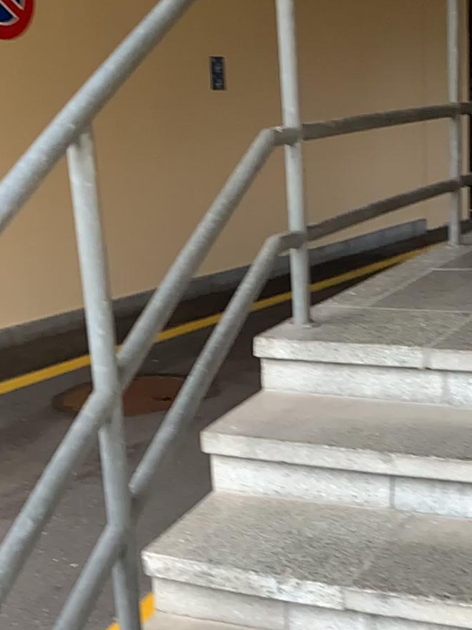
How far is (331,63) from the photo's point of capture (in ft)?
10.4

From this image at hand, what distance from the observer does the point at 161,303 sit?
2.09m

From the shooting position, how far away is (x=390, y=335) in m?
2.63

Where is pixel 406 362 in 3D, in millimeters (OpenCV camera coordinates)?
(386, 106, 2549)

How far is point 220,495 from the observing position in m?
2.40

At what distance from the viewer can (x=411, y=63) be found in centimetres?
371

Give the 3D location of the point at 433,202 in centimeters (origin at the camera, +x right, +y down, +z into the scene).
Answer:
(65, -37, 374)

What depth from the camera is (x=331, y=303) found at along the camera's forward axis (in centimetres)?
296

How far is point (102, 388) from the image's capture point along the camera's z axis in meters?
1.99

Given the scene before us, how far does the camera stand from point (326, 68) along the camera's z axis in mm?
3139

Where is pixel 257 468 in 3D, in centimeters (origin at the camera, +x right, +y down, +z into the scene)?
(5, 33, 243)

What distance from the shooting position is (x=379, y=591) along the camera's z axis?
6.58ft
